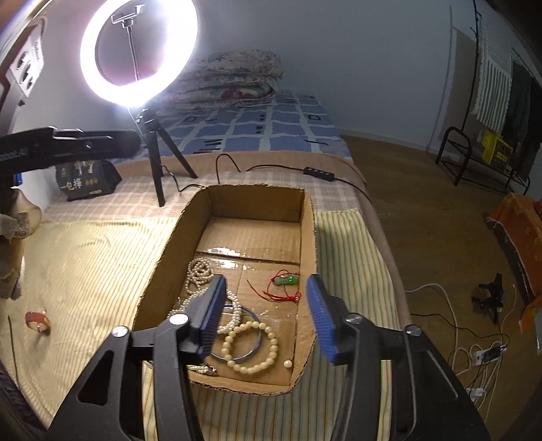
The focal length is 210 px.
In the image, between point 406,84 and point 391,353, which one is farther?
point 406,84

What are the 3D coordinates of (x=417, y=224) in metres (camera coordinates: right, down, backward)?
(0.716, -0.004, -0.800)

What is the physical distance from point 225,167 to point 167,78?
0.836ft

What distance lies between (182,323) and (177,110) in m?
1.22

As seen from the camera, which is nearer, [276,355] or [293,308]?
[276,355]

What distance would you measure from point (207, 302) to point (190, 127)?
858 mm

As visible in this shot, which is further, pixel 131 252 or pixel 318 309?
pixel 131 252

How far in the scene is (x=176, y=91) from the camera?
0.88 meters

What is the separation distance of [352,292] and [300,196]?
154 millimetres

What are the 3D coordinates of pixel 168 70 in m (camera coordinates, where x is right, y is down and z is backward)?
(-0.165, -0.261, -0.251)

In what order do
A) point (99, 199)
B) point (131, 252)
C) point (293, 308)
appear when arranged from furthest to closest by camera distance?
point (99, 199)
point (131, 252)
point (293, 308)

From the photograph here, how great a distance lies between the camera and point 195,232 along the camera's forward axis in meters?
0.30

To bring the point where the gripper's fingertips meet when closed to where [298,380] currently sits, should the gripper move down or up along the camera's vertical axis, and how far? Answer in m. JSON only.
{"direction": "down", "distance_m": 0.086}

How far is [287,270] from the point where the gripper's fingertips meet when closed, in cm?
14.2

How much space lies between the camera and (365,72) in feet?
3.59

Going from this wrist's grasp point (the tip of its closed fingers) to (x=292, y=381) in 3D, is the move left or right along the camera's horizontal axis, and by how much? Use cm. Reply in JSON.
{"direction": "right", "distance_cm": 2.3}

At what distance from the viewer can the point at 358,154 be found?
1254 millimetres

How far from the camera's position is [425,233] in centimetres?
75.7

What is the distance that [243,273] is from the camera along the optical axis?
0.27 m

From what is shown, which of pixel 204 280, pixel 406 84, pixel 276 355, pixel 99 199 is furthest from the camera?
pixel 406 84

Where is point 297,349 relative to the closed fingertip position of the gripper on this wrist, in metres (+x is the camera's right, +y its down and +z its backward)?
(0.032, 0.093, -0.060)

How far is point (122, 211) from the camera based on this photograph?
379mm

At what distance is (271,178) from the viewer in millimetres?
436

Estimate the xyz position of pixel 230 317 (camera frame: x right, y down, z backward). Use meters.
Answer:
(-0.042, 0.107, -0.225)

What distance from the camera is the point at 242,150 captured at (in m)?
0.58

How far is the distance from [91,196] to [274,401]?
0.62 metres

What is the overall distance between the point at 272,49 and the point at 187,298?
61.15 inches
